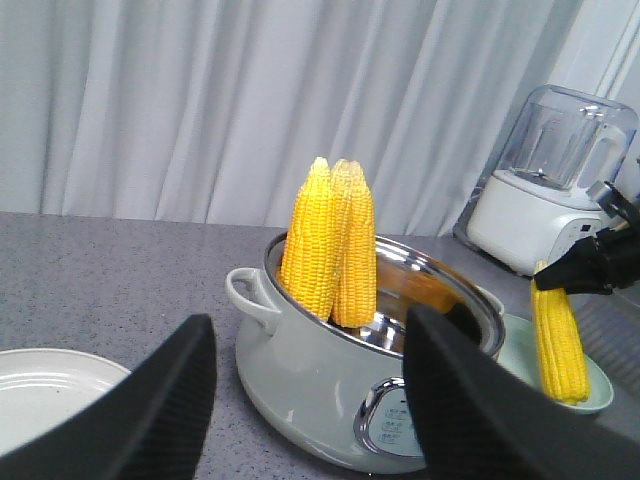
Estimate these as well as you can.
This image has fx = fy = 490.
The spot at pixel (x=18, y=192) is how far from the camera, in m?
0.681 m
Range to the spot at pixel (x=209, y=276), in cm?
66.7 cm
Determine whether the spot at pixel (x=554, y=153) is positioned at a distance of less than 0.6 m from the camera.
no
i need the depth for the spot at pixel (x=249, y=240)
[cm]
81.7 cm
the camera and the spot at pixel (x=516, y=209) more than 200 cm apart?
no
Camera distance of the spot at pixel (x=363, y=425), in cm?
38.6 cm
